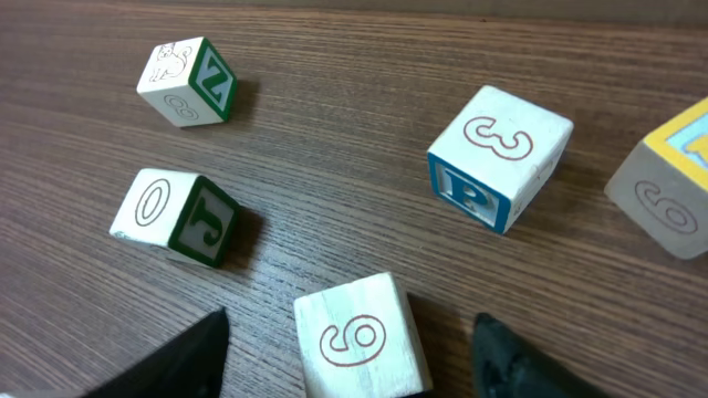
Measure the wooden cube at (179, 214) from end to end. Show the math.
Real size ≈ 4.2 cm
Edges: (126, 194), (230, 234)
Size in the image = √((230 - 126)² + (234 - 194)²) = 111 px
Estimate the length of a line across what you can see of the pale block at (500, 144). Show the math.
Real size ≈ 4.0 cm
Edges: (459, 208), (528, 102)
Size in the image = √((528 - 459)² + (208 - 102)²) = 126 px
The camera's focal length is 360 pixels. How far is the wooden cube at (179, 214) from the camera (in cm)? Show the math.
Depth = focal length × real size / size in the image = 360 × 4.2 / 111 = 13.6 cm
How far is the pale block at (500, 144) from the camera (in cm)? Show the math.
Depth = focal length × real size / size in the image = 360 × 4.0 / 126 = 11.4 cm
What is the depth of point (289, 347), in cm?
12.7
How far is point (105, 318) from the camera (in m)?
0.154
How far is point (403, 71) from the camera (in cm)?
16.8
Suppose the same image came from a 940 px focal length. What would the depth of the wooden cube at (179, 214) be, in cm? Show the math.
Depth = focal length × real size / size in the image = 940 × 4.2 / 111 = 35.6 cm
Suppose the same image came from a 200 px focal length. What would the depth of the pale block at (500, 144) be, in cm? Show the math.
Depth = focal length × real size / size in the image = 200 × 4.0 / 126 = 6.3 cm
